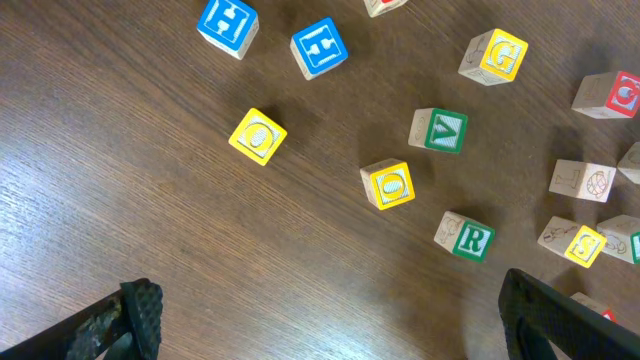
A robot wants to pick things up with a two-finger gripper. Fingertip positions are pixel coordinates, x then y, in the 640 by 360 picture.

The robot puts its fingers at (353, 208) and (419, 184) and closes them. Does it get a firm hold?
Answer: Yes

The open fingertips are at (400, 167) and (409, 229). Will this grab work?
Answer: No

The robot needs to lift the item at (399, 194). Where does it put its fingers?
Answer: [[352, 190], [411, 171]]

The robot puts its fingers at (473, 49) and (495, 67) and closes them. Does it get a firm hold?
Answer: No

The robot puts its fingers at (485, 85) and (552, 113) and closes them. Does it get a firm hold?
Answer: No

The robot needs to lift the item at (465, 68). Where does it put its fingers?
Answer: [[441, 42], [524, 75]]

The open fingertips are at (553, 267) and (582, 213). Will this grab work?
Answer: Yes

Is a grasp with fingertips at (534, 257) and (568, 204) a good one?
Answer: Yes

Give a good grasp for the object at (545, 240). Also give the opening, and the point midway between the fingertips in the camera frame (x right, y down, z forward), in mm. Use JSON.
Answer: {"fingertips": [[551, 205], [572, 268]], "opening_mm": 71, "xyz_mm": [228, 54, 302]}

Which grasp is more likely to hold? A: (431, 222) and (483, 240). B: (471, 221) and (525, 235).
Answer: A

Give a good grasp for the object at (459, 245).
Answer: [[442, 265], [472, 196]]

